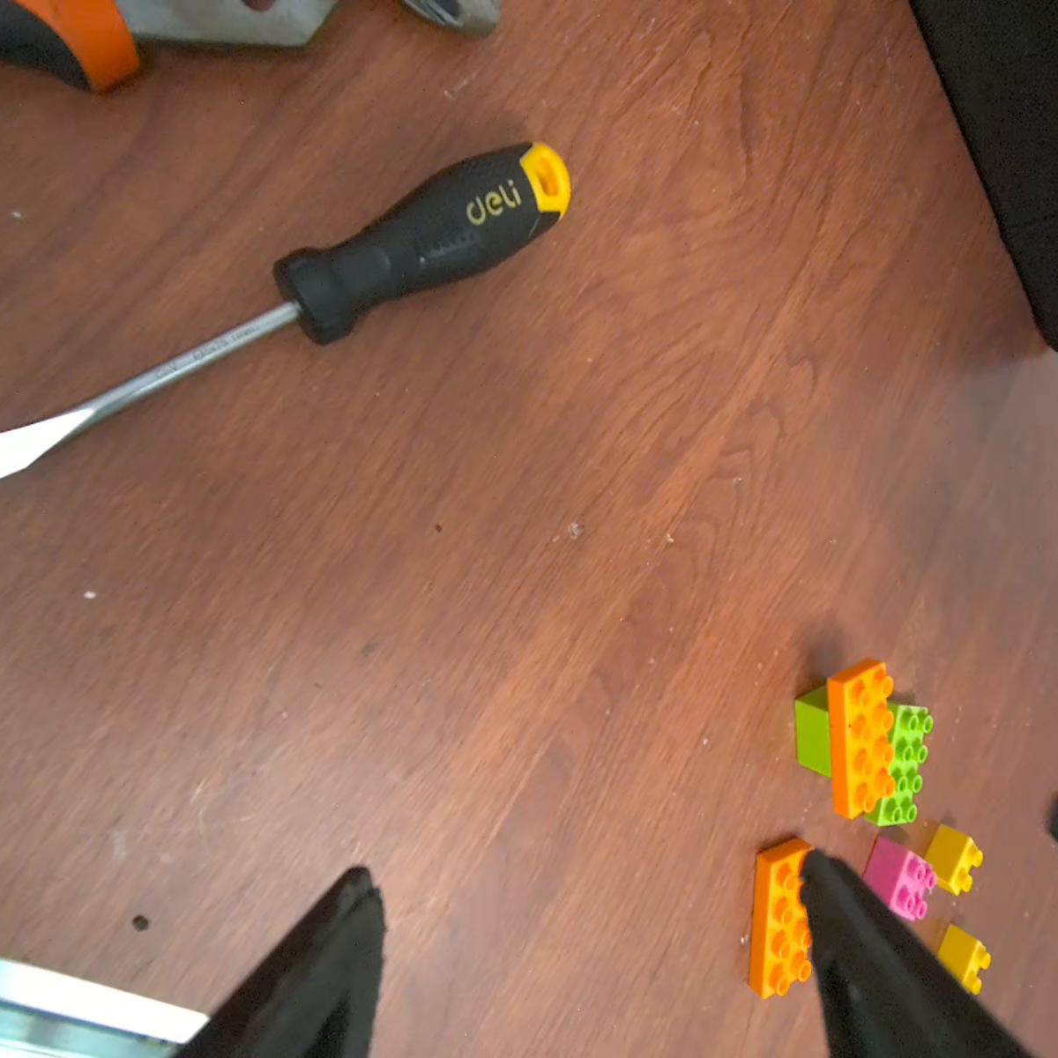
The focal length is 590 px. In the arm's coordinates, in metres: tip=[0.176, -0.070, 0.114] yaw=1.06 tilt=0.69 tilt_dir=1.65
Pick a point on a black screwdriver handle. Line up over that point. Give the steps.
Black screwdriver handle: pixel (422, 239)
Where the gripper would land: (401, 674)
Offset right in the image ≈ 0.005 m
Offset up in the image ≈ 0.118 m
Image right, in the arm's axes = (cos(yaw), sin(yaw)) = (cos(1.06), sin(1.06)) = (0.489, 0.872)
Image up, in the arm's axes = (-sin(yaw), cos(yaw)) = (-0.872, 0.489)
Move = offset right * image right + offset up * image up = 0.005 * (0.489, 0.872) + 0.118 * (-0.872, 0.489) = (-0.100, 0.062) m
New position = tip + move = (0.176, -0.070) + (-0.100, 0.062) = (0.076, -0.008) m
Length of the move = sqrt((-0.100)^2 + 0.062^2) = 0.118 m
Lined up already (within 0.02 m)? 0.118 >= 0.02, so no
